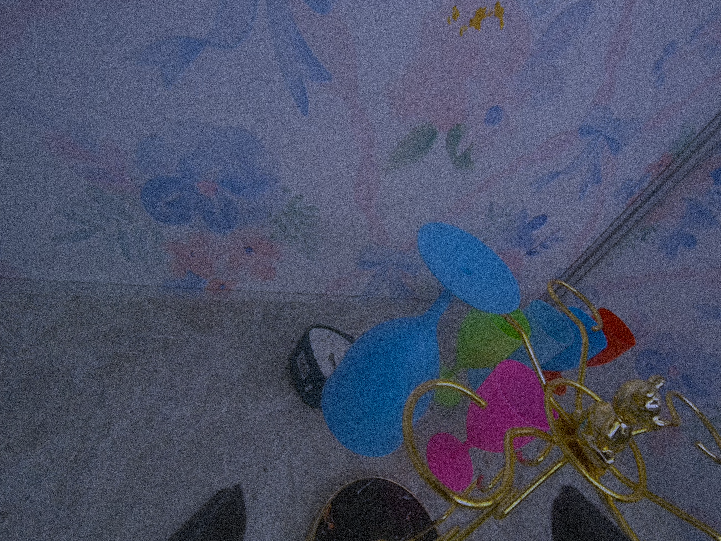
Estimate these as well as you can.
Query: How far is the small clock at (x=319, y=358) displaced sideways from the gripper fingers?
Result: Roughly 9.0 cm to the left for the small clock at (x=319, y=358).
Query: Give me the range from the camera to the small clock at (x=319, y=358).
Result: Around 44.7 cm.
